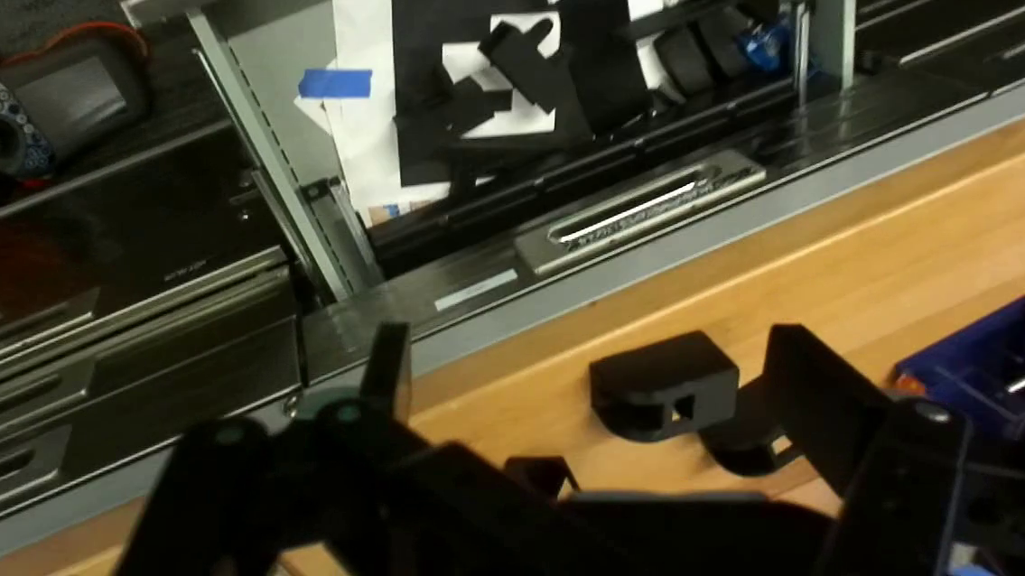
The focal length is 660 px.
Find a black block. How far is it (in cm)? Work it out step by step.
Pixel: (665, 387)
Opposite edges: (595, 410), (737, 368)
Apparent size = √((737 − 595)² + (410 − 368)²) = 148 px
Physical size ≈ 9.4 cm
Depth = focal length × physical size ÷ apparent size = 660 × 9.4 ÷ 148 = 41.9 cm
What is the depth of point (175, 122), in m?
1.18
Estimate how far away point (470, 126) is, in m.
0.55
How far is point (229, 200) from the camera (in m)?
0.78
